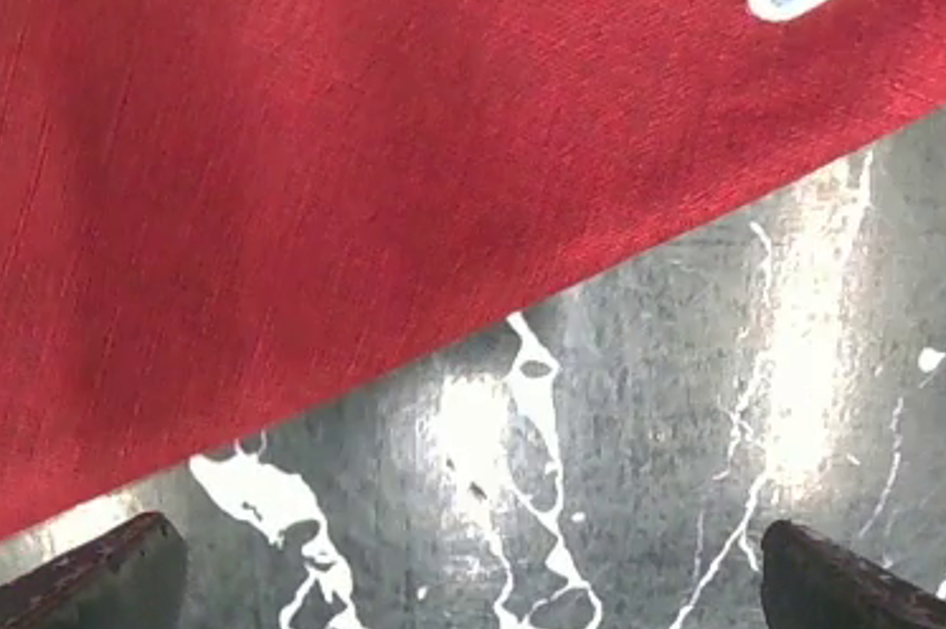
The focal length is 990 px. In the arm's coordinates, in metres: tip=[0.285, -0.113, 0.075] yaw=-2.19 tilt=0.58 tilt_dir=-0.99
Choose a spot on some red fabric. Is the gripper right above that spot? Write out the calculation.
Red fabric: at (201, 105)
Going straight down, the gripper lands at: (410, 411)
Offset right in the picture ≈ -0.037 m
Offset up in the picture ≈ 0.062 m
Picture right, in the arm's axes = (cos(yaw), sin(yaw)) = (cos(-2.19), sin(-2.19)) = (-0.580, -0.814)
Picture up, in the arm's axes = (-sin(yaw), cos(yaw)) = (0.814, -0.580)
Move = offset right × picture right + offset up × picture up = -0.037 × (-0.580, -0.814) + 0.062 × (0.814, -0.580) = (0.072, -0.006) m
Target = tip + move = (0.285, -0.113) + (0.072, -0.006) = (0.357, -0.119) m
Length of the move = √(0.072² + (-0.006)²) = 0.072 m
Lined up (within 0.02 m)? 0.072 ≥ 0.02, so no
